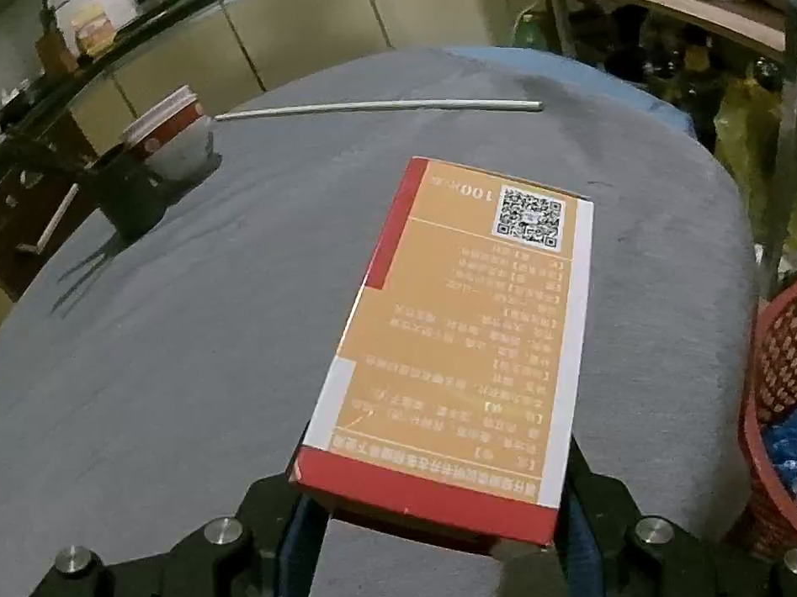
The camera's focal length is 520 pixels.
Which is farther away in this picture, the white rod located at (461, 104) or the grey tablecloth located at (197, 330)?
white rod
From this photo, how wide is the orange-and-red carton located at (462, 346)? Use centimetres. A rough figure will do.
4
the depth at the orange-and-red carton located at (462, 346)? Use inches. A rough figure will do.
4
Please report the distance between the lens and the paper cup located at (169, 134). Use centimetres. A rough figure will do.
53
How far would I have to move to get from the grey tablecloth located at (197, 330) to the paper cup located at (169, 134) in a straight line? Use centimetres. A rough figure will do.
29
